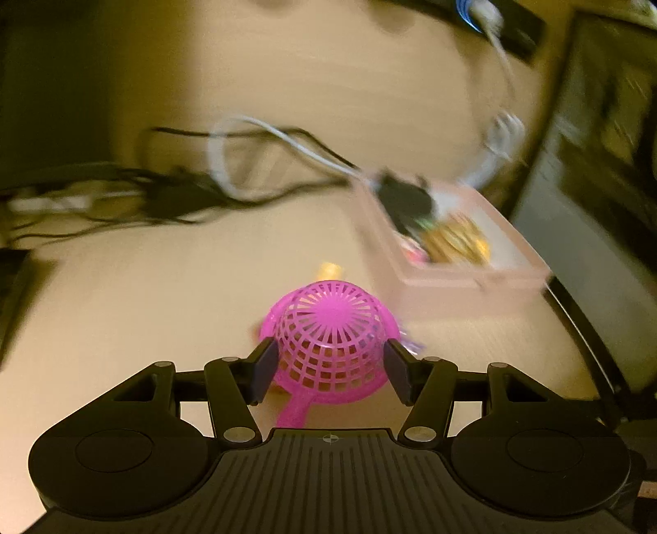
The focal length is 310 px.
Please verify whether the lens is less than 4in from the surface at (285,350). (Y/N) N
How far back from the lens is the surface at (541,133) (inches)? 13.2in.
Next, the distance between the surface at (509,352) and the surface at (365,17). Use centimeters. About 41.8cm apart.
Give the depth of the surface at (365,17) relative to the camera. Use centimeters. It's roughly 28.5cm from the lens.
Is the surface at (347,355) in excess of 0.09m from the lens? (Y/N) Y
